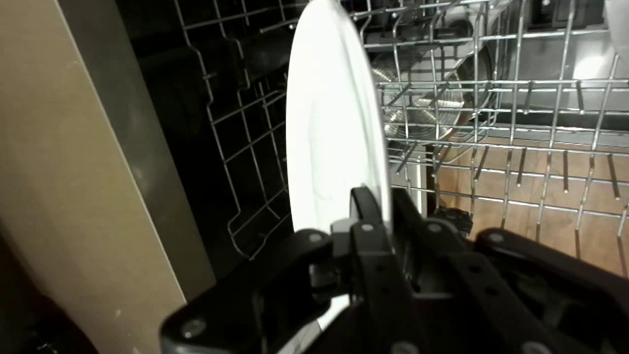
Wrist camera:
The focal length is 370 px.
Prompt: Do you think the point at (x=260, y=164) or the point at (x=172, y=259) is closer to the camera? Tell me briefly.
Response: The point at (x=172, y=259).

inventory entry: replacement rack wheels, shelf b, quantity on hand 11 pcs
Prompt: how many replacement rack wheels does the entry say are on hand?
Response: 11 pcs

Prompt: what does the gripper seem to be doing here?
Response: it looks like it's putting a white plate into a dishwasher or taking it out.

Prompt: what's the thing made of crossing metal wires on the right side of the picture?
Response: it's a wire dish rack.

Prompt: Distance of the plate at (x=327, y=112) from the lens? Tell me briefly.
Response: Around 8.6 inches.

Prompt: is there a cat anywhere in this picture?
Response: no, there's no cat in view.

